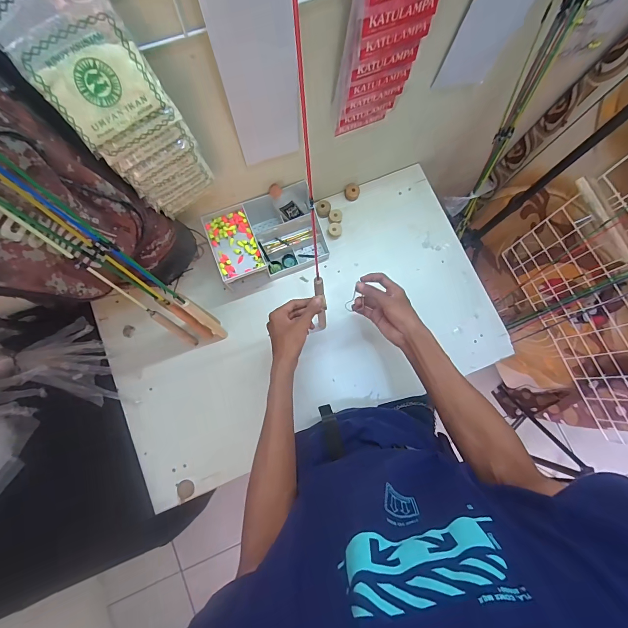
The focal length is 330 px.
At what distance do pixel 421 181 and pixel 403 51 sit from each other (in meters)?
0.372

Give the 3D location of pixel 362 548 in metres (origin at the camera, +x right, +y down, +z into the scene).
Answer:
(0.037, 0.180, 0.254)

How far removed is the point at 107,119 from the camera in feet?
1.083

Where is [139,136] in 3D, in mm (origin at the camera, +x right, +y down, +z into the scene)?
(-191, -194, 361)

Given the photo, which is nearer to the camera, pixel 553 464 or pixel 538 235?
pixel 538 235

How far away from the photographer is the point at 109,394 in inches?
26.46

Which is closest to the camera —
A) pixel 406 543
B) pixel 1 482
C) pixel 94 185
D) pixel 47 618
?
pixel 406 543

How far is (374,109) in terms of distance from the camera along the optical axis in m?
0.541

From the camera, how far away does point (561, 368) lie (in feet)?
3.412

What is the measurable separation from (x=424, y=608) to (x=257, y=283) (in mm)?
635

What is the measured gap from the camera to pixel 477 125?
2.629 ft

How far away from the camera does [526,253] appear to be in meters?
0.922

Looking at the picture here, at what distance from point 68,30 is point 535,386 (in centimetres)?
148.0

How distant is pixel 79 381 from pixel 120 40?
2.007 ft

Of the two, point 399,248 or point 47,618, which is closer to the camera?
point 399,248

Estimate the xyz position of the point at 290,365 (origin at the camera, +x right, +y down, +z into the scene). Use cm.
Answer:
(-3.6, 7.9, 50.9)

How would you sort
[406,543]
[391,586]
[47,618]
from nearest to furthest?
[391,586]
[406,543]
[47,618]

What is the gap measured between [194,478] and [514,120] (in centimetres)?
91.9

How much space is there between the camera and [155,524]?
0.649 metres

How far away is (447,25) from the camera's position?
0.469m

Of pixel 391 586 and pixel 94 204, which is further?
pixel 94 204

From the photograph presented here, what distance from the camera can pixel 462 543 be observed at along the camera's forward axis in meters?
0.244

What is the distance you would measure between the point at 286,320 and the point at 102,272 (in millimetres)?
264
